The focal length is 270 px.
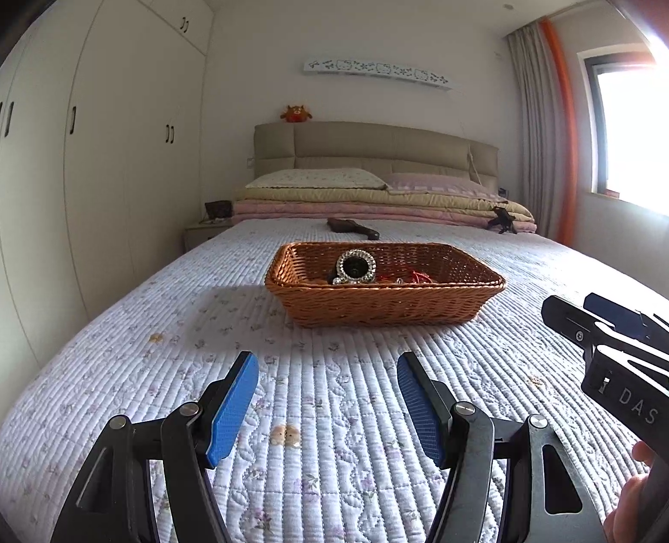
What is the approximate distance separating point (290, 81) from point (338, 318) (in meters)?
2.057

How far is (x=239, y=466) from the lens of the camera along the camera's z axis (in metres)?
0.128

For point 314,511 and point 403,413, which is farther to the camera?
point 403,413

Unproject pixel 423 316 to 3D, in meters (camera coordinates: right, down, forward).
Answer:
(0.106, 0.053, 0.303)

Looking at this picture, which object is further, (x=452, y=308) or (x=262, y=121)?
(x=262, y=121)

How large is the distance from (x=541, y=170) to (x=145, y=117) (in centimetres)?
288.1

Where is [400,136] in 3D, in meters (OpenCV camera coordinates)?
(0.473, -0.971, 1.694)

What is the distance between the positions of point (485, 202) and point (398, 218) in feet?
1.799

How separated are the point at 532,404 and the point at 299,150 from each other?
6.050ft

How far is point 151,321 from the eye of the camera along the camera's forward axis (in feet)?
0.955

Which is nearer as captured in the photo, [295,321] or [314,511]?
[314,511]

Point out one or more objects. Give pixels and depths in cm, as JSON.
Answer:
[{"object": "brown wicker basket", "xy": [378, 303], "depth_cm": 27.7}, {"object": "padded beige headboard", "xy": [378, 148], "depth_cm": 170.1}, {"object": "quilted bedspread", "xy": [163, 335], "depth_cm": 26.3}, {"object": "orange plush toy", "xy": [295, 113], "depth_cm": 169.1}]

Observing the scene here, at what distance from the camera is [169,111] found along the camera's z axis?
124.9 cm

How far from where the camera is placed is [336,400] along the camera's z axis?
0.194m

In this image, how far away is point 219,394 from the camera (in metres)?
0.077

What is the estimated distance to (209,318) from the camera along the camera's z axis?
1.017 feet

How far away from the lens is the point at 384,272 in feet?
1.407

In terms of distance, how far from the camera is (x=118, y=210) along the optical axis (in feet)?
3.181
